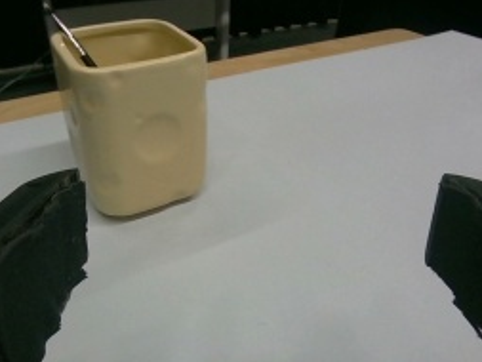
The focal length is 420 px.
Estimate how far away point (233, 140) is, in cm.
37.9
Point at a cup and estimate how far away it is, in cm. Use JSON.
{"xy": [134, 98], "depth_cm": 23.4}
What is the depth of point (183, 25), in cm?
184.0
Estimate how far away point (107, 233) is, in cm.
27.9
